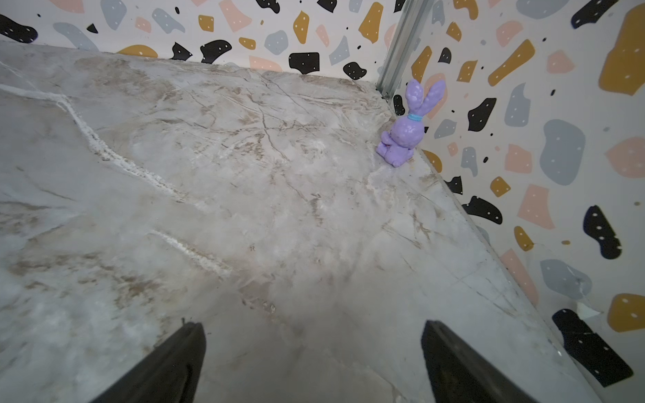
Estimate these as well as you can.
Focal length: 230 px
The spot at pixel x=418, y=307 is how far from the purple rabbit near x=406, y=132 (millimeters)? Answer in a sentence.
Measured in 3D, the distance from the purple rabbit near x=406, y=132 to the spot at pixel x=418, y=307 is 163 millimeters.
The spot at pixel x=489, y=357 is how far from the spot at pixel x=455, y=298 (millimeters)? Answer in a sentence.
Measured in 3D, the distance from the spot at pixel x=455, y=298 to the spot at pixel x=489, y=357 is 40 millimeters.
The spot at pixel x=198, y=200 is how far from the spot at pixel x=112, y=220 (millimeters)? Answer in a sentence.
Measured in 3D, the distance from the spot at pixel x=112, y=220 to the spot at pixel x=198, y=200 is 60 millimeters.
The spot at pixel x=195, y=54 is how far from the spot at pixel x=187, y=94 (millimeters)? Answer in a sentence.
Measured in 3D, the distance from the spot at pixel x=187, y=94 to the spot at pixel x=195, y=54 is 108 millimeters.
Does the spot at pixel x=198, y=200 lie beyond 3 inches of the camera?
yes
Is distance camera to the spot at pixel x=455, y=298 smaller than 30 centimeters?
yes
